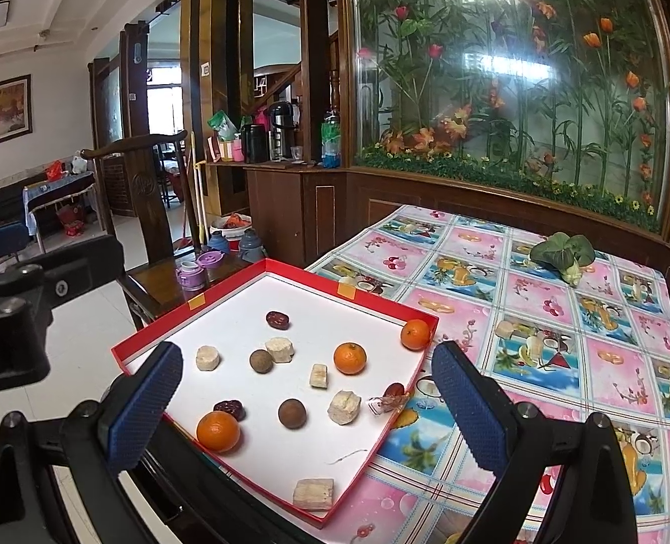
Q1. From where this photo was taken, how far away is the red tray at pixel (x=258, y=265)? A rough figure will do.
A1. About 434 mm from the camera.

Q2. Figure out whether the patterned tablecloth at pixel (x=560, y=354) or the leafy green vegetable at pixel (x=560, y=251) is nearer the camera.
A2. That would be the patterned tablecloth.

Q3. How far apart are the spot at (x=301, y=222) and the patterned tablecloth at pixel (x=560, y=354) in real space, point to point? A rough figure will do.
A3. I'd say 1485 mm.

